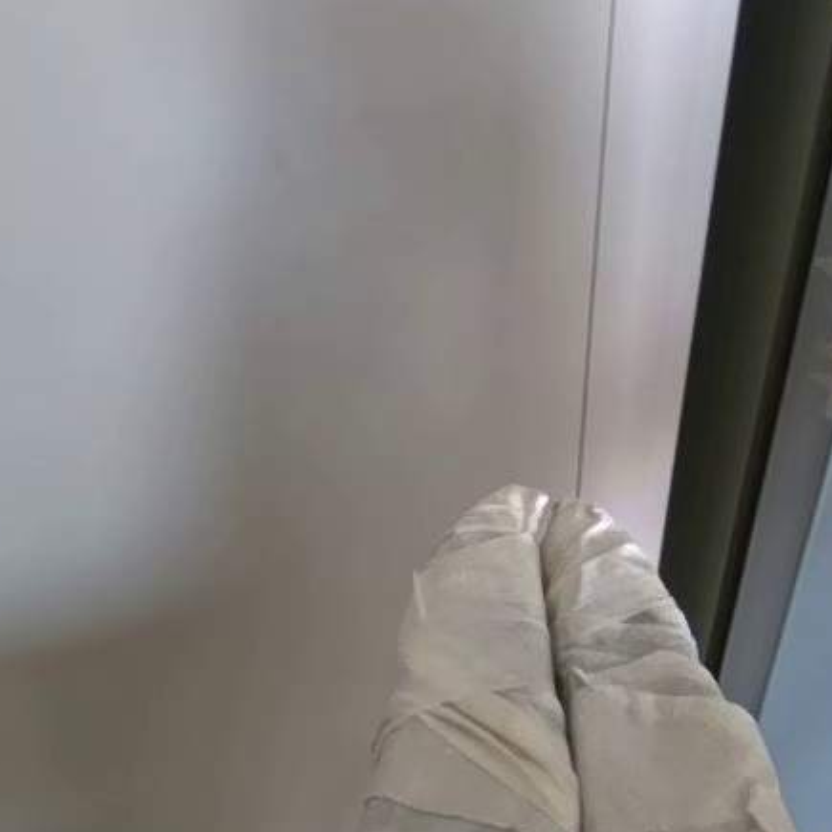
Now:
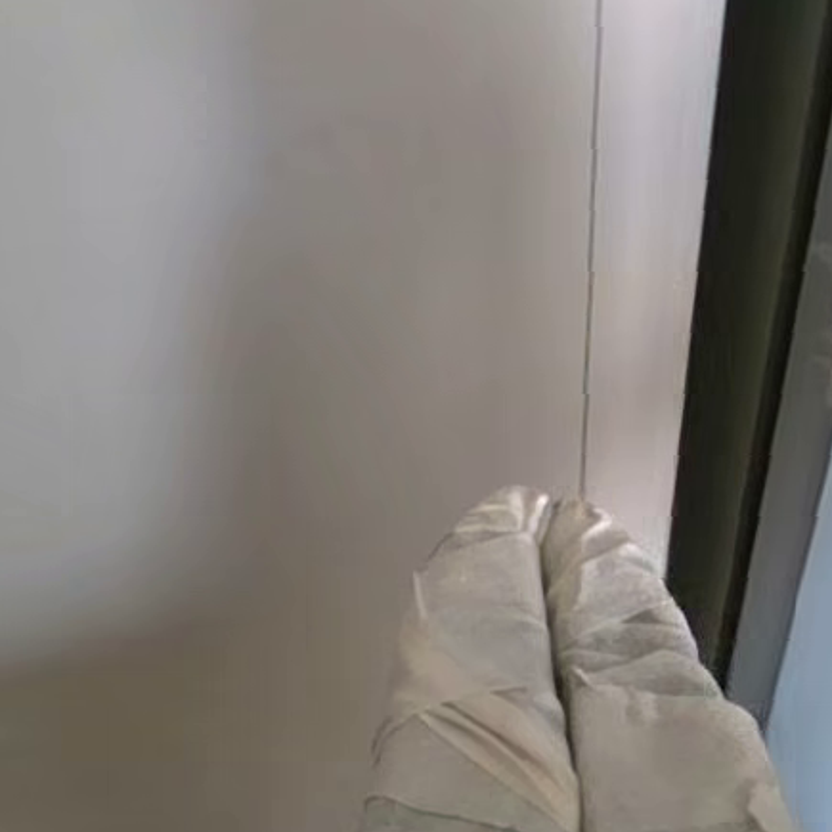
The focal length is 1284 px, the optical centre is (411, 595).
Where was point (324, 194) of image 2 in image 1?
[333, 189]
